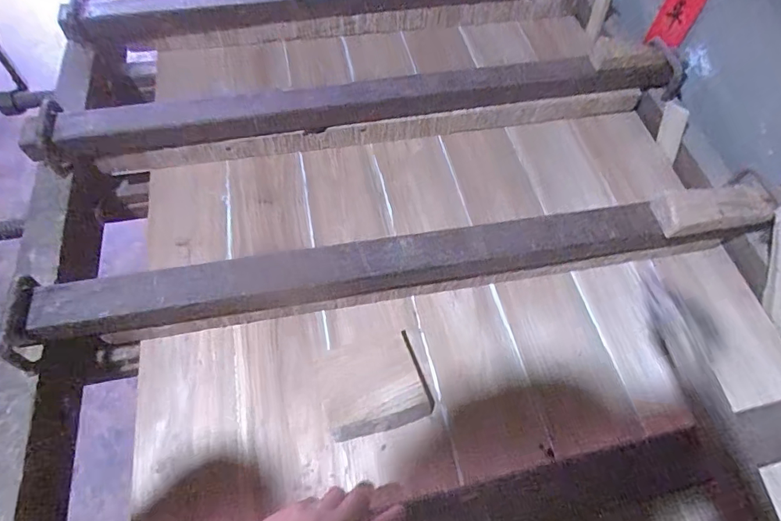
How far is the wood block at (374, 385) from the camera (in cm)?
62.2
